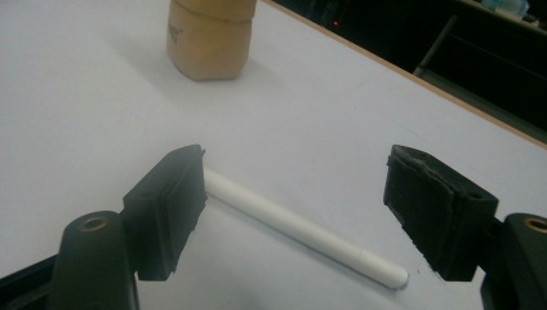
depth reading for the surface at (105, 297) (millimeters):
46
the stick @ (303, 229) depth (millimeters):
155
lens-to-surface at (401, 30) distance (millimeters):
1514
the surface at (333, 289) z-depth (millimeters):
145
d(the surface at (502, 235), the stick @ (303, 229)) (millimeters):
101
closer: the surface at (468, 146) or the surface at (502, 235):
surface at (502, 235)
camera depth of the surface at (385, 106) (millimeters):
326
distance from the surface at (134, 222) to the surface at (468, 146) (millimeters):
350
